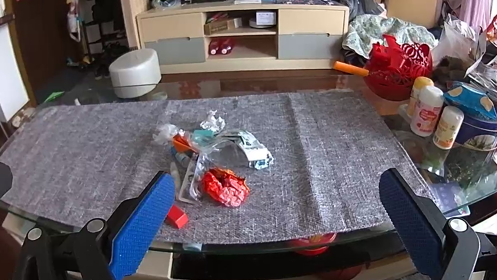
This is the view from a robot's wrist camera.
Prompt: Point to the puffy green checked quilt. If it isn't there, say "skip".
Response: skip

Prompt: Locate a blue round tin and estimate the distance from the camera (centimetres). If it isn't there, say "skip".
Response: (480, 127), 40.1 centimeters

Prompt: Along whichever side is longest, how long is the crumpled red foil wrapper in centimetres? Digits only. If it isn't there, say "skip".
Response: 7.2

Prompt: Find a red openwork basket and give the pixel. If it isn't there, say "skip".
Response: (399, 69)

